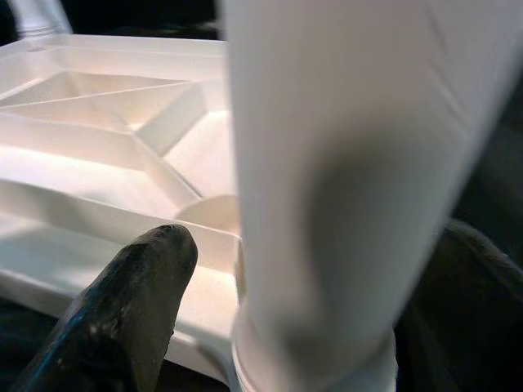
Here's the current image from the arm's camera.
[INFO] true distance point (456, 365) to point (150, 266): 2.7 inches
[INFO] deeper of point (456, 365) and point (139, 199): Point (139, 199)
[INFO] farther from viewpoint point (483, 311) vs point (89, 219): Point (89, 219)
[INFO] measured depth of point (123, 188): 7.1 inches
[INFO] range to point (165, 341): 3.3 inches
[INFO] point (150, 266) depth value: 2.8 inches
